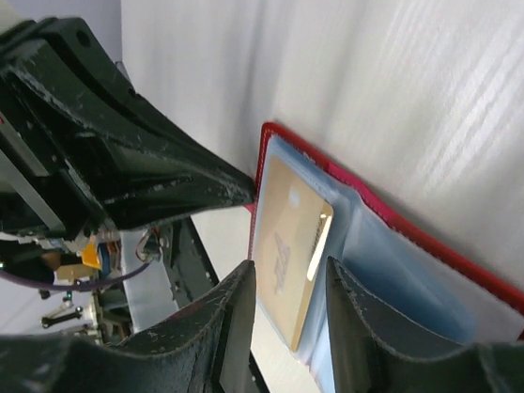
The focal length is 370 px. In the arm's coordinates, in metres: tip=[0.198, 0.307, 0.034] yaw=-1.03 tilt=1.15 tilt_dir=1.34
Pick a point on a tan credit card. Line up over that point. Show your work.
Tan credit card: at (295, 218)
Where the gripper would land: (319, 262)
Error right in the image ≈ -0.017 m
Error up in the image ≈ 0.016 m
Image right, in the arm's axes = (cos(yaw), sin(yaw)) = (cos(-1.03), sin(-1.03)) = (0.515, -0.857)
Image up, in the arm's axes = (-sin(yaw), cos(yaw)) = (0.857, 0.515)
Move = error right × image right + error up × image up = -0.017 × (0.515, -0.857) + 0.016 × (0.857, 0.515) = (0.005, 0.023) m
Goal = tip + move = (0.198, 0.307) + (0.005, 0.023) = (0.203, 0.330) m
Length of the move = √(0.005² + 0.023²) = 0.024 m
Lined up before the move (within 0.02 m)? 0.024 ≥ 0.02, so no
